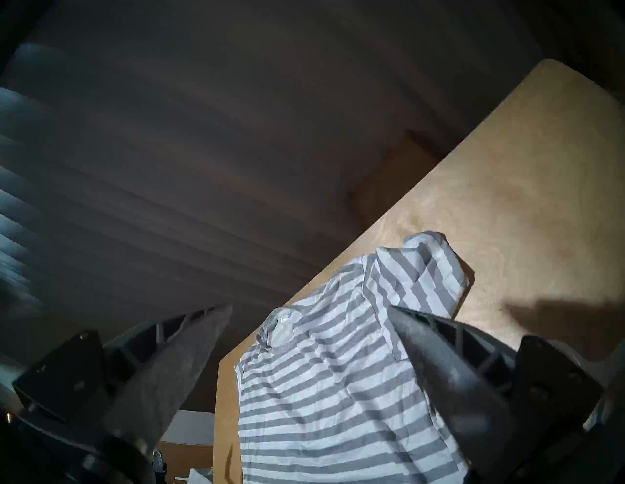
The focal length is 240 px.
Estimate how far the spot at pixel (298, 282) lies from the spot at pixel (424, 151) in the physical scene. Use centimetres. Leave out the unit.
103.2
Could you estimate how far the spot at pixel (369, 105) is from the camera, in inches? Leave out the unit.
32.6
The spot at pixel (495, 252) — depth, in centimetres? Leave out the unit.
24.5
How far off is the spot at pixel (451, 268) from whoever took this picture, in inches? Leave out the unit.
10.6
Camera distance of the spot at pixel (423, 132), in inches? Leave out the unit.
36.0
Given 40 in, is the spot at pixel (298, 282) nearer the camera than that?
No
